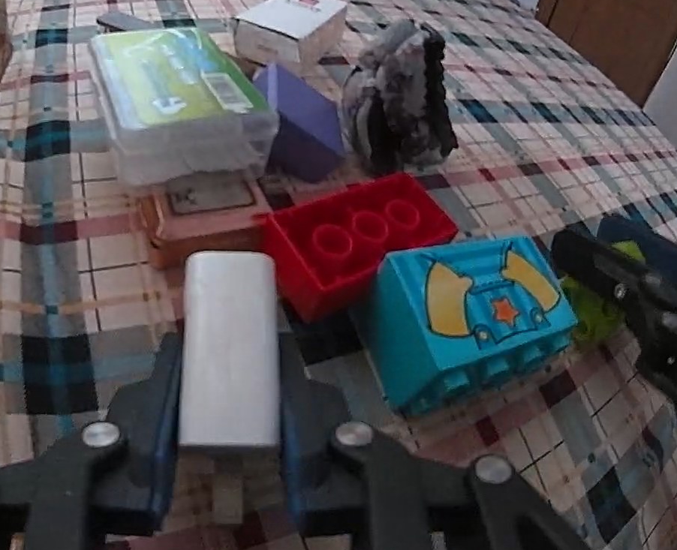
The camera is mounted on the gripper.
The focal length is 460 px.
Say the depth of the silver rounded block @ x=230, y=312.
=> Its depth is about 0.100 metres.
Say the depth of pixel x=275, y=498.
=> Its depth is about 0.112 metres.
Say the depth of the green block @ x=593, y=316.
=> Its depth is about 0.165 metres.
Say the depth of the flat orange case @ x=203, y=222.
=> Its depth is about 0.138 metres.
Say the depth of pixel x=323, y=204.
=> Its depth is about 0.149 metres.
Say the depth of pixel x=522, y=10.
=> Its depth is about 0.524 metres.
